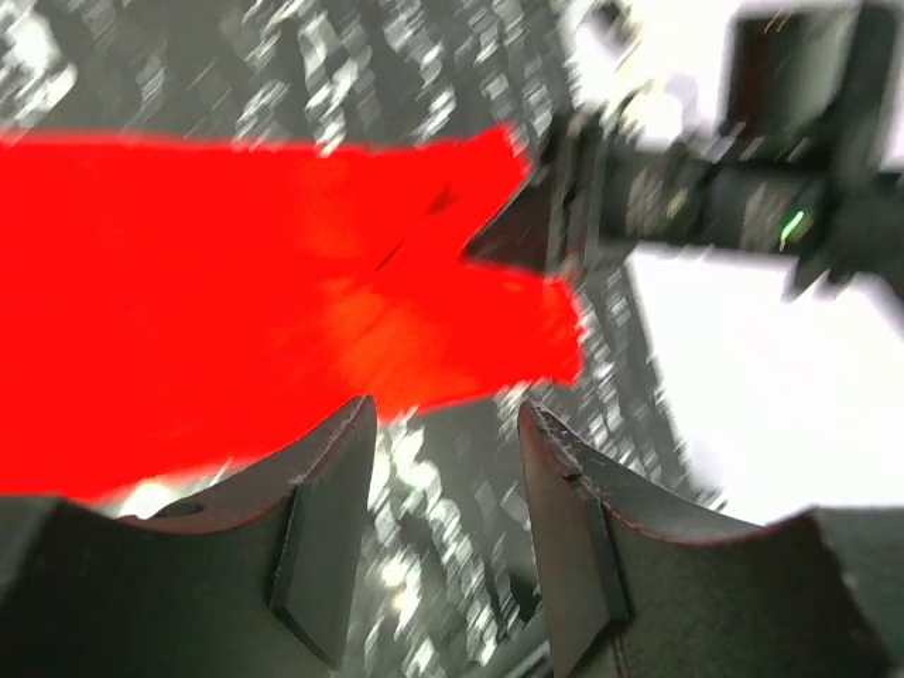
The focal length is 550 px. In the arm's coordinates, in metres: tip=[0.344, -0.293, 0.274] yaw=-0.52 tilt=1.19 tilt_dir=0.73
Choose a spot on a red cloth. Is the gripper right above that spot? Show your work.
Red cloth: at (202, 295)
Going straight down, the gripper lands at: (194, 439)
Error right in the image: about -0.006 m
Error up in the image: about 0.093 m
Image right, in the arm's axes = (cos(yaw), sin(yaw)) = (cos(-0.52), sin(-0.52)) = (0.868, -0.497)
Image up, in the arm's axes = (-sin(yaw), cos(yaw)) = (0.497, 0.868)
Move = error right * image right + error up * image up = -0.006 * (0.868, -0.497) + 0.093 * (0.497, 0.868) = (0.041, 0.084) m
Target = tip + move = (0.344, -0.293) + (0.041, 0.084) = (0.385, -0.209) m
Length of the move = sqrt(0.041^2 + 0.084^2) = 0.093 m
Lined up (within 0.02 m)? 0.093 >= 0.02, so no
